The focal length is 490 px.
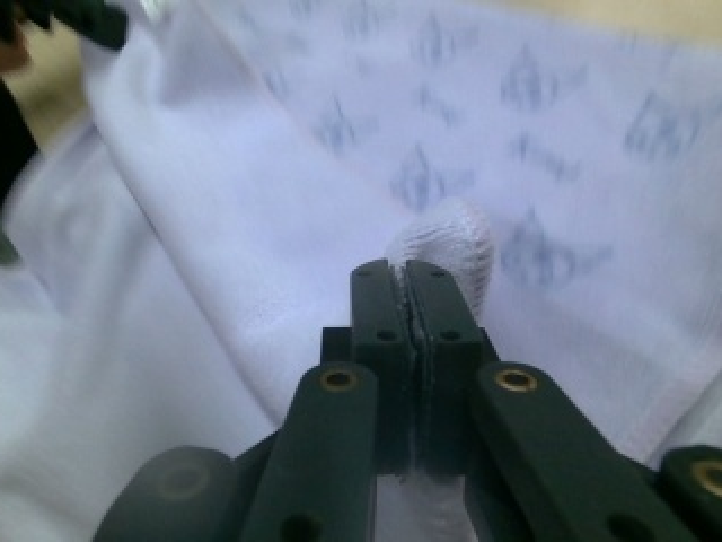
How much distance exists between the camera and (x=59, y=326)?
0.664ft

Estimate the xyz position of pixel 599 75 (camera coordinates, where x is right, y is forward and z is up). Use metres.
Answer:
(0.092, 0.190, 0.076)

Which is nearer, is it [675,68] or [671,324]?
[671,324]

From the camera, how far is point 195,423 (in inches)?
6.57

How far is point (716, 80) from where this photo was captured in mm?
173

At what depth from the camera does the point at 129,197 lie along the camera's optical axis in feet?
0.730

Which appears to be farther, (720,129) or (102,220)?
(102,220)

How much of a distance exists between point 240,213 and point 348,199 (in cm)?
4.5

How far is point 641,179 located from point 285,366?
0.444ft

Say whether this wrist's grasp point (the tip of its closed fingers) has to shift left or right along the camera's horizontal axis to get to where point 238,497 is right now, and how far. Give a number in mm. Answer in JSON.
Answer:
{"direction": "left", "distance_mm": 20}

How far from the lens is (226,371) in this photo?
0.562ft

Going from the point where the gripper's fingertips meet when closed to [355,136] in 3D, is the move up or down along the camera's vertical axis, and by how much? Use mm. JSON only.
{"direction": "up", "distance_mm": 66}

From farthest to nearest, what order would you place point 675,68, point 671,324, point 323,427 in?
1. point 675,68
2. point 671,324
3. point 323,427

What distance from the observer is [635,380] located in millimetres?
132

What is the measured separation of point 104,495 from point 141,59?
21.9 cm

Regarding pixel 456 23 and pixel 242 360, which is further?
pixel 456 23

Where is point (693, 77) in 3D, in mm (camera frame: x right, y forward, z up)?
(120, 177, 70)

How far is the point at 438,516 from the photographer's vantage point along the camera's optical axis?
0.095 meters

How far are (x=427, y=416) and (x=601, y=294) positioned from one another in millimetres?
100

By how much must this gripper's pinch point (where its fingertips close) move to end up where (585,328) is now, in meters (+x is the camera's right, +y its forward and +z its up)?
(0.062, 0.039, -0.011)

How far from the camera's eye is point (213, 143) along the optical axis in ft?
0.744

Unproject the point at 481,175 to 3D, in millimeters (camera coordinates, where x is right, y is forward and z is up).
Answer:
(46, 189, 37)

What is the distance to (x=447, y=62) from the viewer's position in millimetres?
216

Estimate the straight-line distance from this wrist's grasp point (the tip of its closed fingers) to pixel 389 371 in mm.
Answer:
36

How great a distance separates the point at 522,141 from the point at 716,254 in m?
0.077

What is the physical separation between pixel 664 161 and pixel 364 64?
13.5 cm

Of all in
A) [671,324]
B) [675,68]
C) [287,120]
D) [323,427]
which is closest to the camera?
[323,427]
